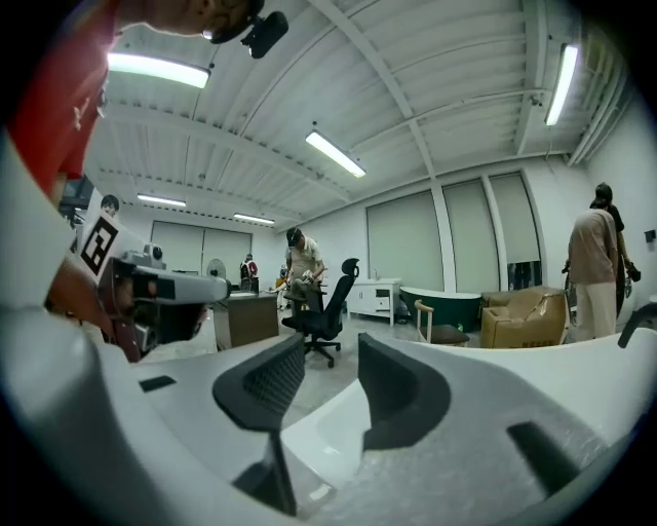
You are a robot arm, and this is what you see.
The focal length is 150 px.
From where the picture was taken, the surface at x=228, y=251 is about 5.02 metres away.
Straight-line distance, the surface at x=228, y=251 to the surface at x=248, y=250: 0.76 metres.
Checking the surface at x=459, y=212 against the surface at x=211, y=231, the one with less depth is the surface at x=459, y=212.
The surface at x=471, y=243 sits 2.13 metres from the camera.
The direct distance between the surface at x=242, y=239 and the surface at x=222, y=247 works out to 0.80 metres.
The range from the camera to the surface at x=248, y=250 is 5.49 metres.
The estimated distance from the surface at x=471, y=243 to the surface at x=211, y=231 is 7.13 metres.
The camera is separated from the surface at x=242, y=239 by 5.35 metres.
